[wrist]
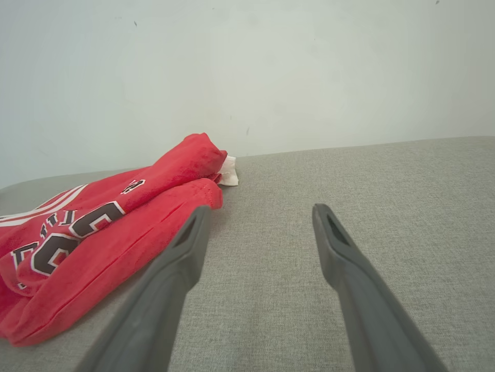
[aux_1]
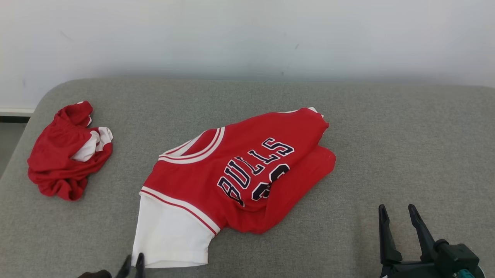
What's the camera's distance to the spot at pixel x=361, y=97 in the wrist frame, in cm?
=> 53.0 centimeters.
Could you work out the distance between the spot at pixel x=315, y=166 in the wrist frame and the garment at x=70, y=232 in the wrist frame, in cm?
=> 29.7 centimeters.
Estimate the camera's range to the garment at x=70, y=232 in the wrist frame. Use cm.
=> 23.3 centimeters.
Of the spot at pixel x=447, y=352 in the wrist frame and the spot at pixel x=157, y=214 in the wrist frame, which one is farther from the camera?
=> The spot at pixel x=157, y=214 in the wrist frame.
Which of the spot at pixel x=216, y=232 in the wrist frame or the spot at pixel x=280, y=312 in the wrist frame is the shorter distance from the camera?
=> The spot at pixel x=280, y=312 in the wrist frame.
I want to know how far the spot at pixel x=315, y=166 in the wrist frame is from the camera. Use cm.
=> 36.2 centimeters.
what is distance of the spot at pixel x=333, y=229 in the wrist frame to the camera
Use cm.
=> 9.2 centimeters.
